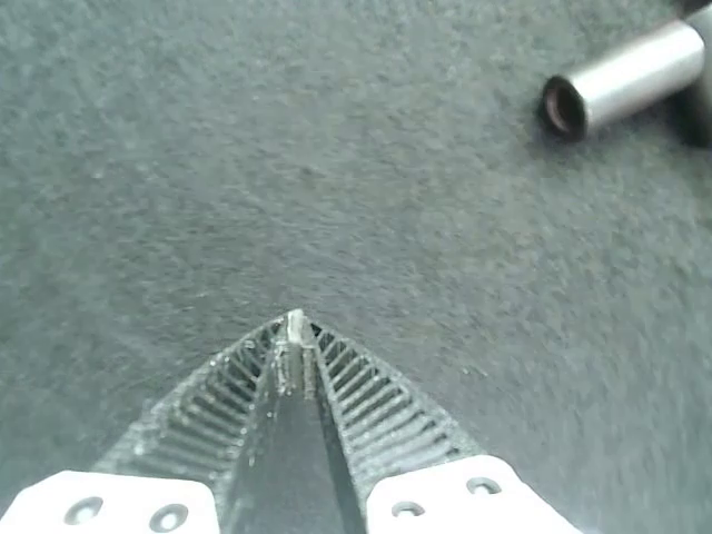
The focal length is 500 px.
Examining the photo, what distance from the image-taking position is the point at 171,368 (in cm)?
13.2

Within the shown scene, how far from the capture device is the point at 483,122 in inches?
5.47

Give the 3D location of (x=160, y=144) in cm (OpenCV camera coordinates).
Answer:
(-4.8, -3.1, 13.2)

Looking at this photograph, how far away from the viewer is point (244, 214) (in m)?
0.13

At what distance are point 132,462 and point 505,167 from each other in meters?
0.11

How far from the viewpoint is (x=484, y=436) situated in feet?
0.46

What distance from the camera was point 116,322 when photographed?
131mm

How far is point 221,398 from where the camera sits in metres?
0.10

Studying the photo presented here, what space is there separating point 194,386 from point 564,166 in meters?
0.11

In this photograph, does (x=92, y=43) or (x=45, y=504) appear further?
(x=92, y=43)

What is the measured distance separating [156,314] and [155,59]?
6.6 centimetres

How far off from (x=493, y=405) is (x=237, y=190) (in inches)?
3.59

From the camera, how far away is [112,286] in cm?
13.1

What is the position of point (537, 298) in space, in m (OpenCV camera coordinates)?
(0.053, 0.010, 0.141)

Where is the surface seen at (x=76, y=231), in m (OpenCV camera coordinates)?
(-0.069, -0.008, 0.130)

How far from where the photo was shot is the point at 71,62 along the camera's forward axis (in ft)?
0.43

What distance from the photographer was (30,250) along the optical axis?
12.9 centimetres

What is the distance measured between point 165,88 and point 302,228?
51mm

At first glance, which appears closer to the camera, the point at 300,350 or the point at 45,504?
the point at 45,504

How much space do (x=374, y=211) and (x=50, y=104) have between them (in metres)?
0.09

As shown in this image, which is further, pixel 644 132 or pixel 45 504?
pixel 644 132
